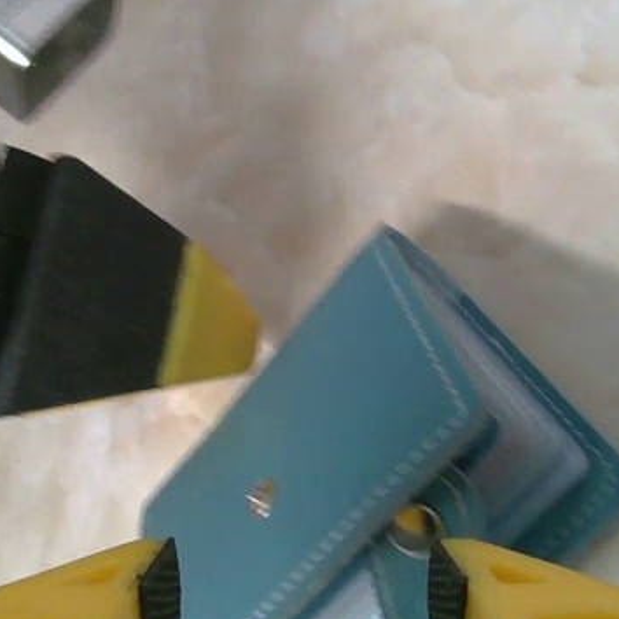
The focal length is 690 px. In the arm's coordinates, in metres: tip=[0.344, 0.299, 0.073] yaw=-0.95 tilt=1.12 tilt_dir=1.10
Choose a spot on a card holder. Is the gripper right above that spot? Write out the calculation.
Card holder: pixel (396, 401)
Spot straight below the gripper: (517, 597)
Offset right in the picture ≈ 0.002 m
Offset up in the picture ≈ 0.030 m
Picture right, in the arm's axes = (cos(yaw), sin(yaw)) = (cos(-0.95), sin(-0.95)) = (0.582, -0.813)
Picture up, in the arm's axes = (-sin(yaw), cos(yaw)) = (0.813, 0.582)
Move = offset right × picture right + offset up × picture up = 0.002 × (0.582, -0.813) + 0.030 × (0.813, 0.582) = (0.026, 0.016) m
Target = tip + move = (0.344, 0.299) + (0.026, 0.016) = (0.370, 0.315) m
Length of the move = √(0.026² + 0.016²) = 0.031 m
Lined up (within 0.02 m)? 0.031 ≥ 0.02, so no
